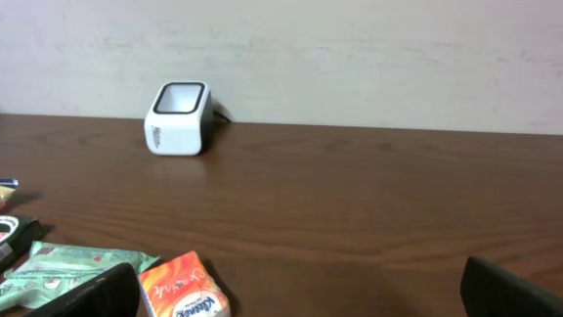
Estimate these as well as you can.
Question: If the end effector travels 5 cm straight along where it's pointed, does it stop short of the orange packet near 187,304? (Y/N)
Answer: Y

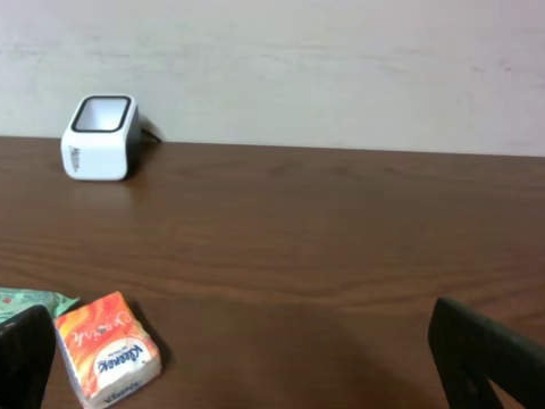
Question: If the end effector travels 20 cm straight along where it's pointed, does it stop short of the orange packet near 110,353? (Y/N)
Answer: N

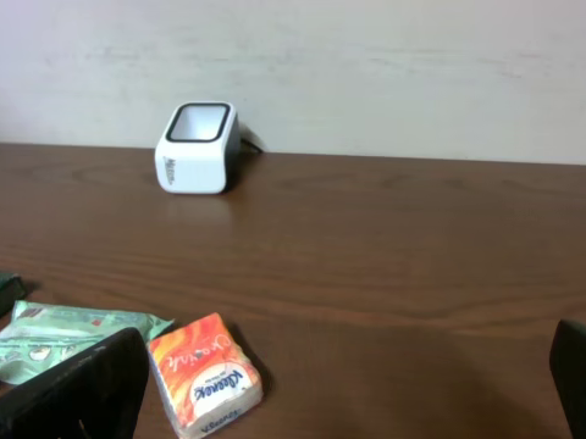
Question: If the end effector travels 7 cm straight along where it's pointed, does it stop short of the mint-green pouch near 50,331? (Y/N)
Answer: Y

